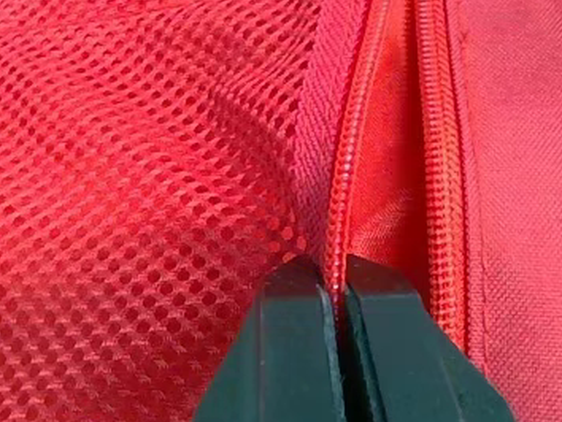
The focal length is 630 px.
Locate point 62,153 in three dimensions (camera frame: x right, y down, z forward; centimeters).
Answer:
(-4.7, -1.2, 13.3)

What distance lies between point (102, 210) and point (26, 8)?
0.244 feet

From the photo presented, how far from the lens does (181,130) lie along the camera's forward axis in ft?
0.420

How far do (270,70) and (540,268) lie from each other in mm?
62

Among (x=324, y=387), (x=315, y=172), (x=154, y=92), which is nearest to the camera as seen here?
(x=324, y=387)

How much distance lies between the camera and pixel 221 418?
0.061 metres

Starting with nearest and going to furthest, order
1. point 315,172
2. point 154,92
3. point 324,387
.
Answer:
point 324,387
point 315,172
point 154,92

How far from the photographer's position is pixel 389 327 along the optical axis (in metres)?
0.071

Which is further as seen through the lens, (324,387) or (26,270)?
(26,270)

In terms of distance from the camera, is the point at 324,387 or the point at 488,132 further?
the point at 488,132

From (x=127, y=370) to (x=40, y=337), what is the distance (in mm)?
19

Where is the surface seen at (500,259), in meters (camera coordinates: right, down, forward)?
(0.037, 0.008, 0.107)

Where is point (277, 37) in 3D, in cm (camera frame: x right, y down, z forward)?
(-0.1, -3.6, 12.9)

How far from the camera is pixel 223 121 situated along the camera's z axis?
125mm

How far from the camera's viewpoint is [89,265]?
118 mm

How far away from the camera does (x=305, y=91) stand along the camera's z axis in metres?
0.116

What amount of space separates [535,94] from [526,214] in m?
0.029

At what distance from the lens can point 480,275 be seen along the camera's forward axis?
105 millimetres

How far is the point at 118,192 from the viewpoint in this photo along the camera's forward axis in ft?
0.403

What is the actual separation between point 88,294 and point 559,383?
8.2 centimetres

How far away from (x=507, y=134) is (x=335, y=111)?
3.6 cm

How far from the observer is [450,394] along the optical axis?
0.064 m

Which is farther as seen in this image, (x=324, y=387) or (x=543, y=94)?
(x=543, y=94)
